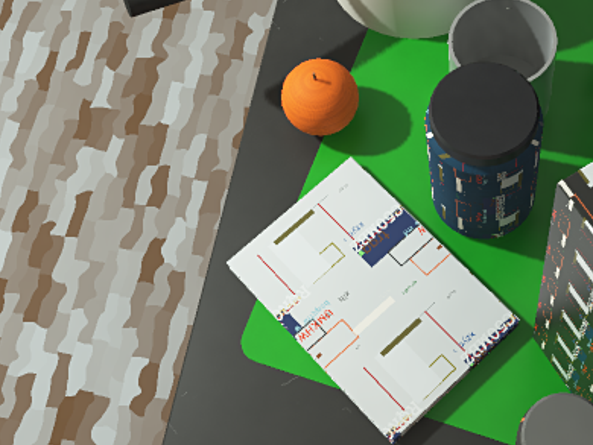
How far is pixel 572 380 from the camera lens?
0.783 m

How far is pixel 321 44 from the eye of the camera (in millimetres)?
961

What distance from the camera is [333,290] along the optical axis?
2.815 feet

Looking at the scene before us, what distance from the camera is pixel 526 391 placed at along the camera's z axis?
0.817 m

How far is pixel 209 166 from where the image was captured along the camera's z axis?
179.8 cm

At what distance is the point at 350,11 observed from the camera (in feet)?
3.146

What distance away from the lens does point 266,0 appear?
190.6cm
